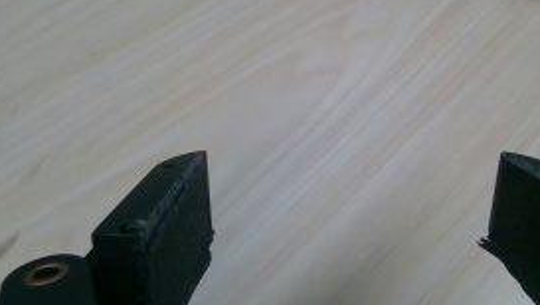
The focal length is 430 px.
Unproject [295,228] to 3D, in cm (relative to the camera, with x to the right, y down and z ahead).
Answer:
(1.0, 2.9, 16.4)

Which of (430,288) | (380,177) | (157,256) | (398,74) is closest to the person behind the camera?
(157,256)

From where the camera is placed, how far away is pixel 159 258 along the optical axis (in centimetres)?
7.4

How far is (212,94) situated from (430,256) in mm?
116

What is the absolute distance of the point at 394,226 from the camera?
0.532ft

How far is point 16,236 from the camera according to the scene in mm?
167

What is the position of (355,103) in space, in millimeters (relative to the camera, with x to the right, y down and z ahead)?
(39, -22, 193)

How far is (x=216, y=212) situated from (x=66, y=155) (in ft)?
0.222

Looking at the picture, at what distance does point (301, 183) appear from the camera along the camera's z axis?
0.173m

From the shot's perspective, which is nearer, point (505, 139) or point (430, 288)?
point (430, 288)

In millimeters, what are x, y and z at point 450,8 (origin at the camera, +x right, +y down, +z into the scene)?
(98, -78, 224)

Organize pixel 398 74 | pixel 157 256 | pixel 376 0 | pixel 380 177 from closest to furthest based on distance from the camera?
pixel 157 256, pixel 380 177, pixel 398 74, pixel 376 0

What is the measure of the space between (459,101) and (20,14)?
0.221 meters

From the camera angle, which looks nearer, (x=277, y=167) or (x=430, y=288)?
(x=430, y=288)

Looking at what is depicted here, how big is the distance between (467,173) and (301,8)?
12.0 cm

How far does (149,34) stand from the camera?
0.717 ft

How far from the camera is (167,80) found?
203mm

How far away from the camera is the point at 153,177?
0.089 meters

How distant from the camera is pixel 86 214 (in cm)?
17.0

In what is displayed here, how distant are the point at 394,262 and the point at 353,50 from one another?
106 millimetres

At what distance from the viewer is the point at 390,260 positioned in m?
0.156

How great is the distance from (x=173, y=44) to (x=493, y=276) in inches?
6.86

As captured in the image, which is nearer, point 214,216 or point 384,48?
point 214,216
